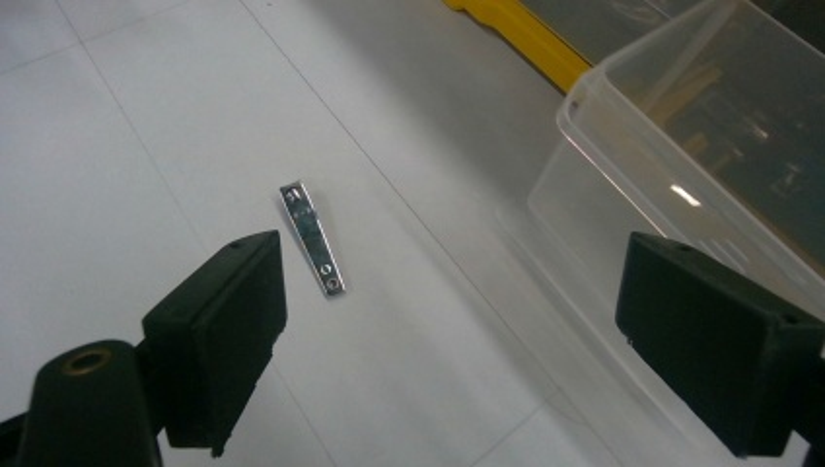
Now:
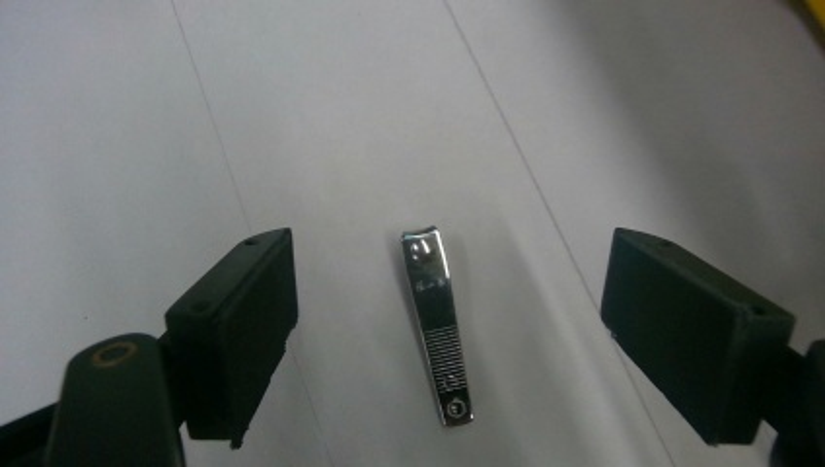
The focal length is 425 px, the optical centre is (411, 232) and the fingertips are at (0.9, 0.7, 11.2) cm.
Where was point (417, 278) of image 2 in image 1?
[294, 210]
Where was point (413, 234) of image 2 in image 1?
[286, 186]
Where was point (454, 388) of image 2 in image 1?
[328, 271]
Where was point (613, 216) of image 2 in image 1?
[421, 167]
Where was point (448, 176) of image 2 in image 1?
[306, 155]
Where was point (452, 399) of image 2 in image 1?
[329, 279]
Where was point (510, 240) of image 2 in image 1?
[353, 186]
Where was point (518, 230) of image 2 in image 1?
[357, 179]
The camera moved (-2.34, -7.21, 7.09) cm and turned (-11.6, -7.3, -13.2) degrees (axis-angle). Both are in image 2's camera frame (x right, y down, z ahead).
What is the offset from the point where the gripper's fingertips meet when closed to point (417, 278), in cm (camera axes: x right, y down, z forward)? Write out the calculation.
Same point in image 1: (294, 210)
Lens distortion: small
With the camera's turn undone = (294, 210) rotated by (11.6, 7.3, 13.2) degrees = (365, 103)
Disparity in y = 103 − 278 = -175 px
Pixels from centre = 103 − 232 = -129 px
Depth = (focal length × move down − pixels from centre × move ahead) / disparity = (425 × (-7.21) − (-129) × 7.09) / (-175) = (-3064.25 − (-914.61)) / (-175) = -2149.64 / (-175) = 12.3 cm
Right of the camera = (x − centre x) × depth / focal length = (417 − 411) × 12.3 / 425 = 0.2 cm
Down from the camera = (y − centre y) × depth / focal length = (278 − 232) × 12.3 / 425 = 1.3 cm
Offset = (right, down, depth) − fingertips = (0.2, 1.3, 12.3) − (0.9, 0.7, 11.2) = (-0.7, 0.6, 1.1) cm
Between the fingers? maybe
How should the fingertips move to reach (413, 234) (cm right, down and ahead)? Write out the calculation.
Same point in image 1: (286, 186)
Lens distortion: small
With the camera's turn undone = (286, 186) rotated by (11.6, 7.3, 13.2) degrees = (362, 77)
Disparity in y = 77 − 234 = -157 px
Pixels from centre = 77 − 232 = -155 px
Depth = (focal length × move down − pixels from centre × move ahead) / disparity = (425 × (-7.21) − (-155) × 7.09) / (-157) = (-3064.25 − (-1098.95)) / (-157) = -1965.3 / (-157) = 12.5 cm
Right of the camera = (x − centre x) × depth / focal length = (413 − 411) × 12.5 / 425 = 0.1 cm
Down from the camera = (y − centre y) × depth / focal length = (234 − 232) × 12.5 / 425 = 0.1 cm
Offset = (right, down, depth) − fingertips = (0.1, 0.1, 12.5) − (0.9, 0.7, 11.2) = (-0.8, -0.6, 1.3) cm
Between the fingers? maybe
